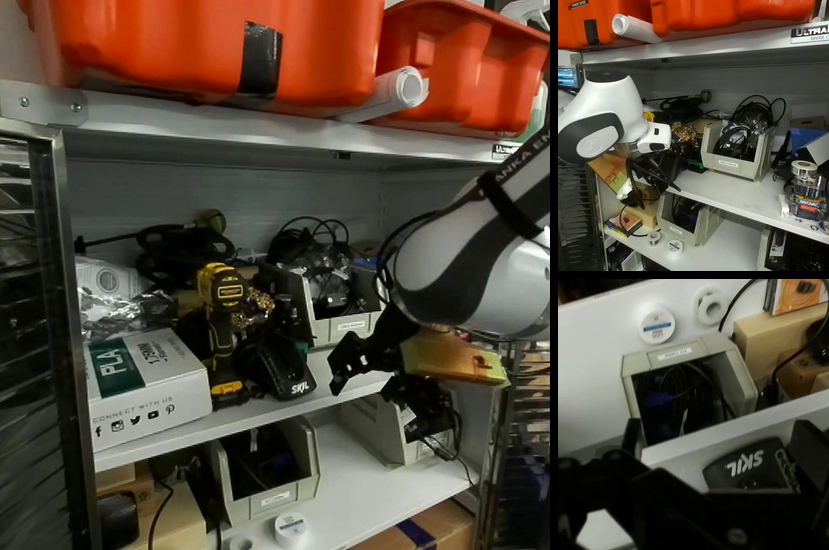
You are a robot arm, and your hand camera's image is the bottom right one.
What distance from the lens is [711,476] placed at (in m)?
0.282

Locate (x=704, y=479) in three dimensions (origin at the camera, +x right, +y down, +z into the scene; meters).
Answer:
(0.011, 0.070, 0.299)

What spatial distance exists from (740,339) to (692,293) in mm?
133

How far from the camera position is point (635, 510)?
0.314 ft

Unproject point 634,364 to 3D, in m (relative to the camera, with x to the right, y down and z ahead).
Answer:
(-0.103, -0.089, 0.475)

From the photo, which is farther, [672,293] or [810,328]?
[810,328]

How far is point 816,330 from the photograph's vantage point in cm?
53.9

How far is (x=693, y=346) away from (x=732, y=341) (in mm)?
99

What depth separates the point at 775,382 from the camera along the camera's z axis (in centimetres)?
60.4

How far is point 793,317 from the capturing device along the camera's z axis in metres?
0.536

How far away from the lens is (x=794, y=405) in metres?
0.284

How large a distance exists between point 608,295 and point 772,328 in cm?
29.4

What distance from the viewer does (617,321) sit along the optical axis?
1.523 feet

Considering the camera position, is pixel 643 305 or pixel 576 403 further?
pixel 576 403

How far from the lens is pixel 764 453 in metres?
0.287

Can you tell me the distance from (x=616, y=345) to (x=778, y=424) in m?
0.346

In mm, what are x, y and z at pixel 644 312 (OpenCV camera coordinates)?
(-83, -172, 460)

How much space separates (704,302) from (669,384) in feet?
0.501

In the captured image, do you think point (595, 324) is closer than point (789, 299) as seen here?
Yes

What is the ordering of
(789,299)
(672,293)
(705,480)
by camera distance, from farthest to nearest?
(789,299) → (672,293) → (705,480)

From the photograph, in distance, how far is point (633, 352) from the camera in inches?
19.46

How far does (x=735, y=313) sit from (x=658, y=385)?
7.70 inches

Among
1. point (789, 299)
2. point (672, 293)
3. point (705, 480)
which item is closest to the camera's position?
point (705, 480)
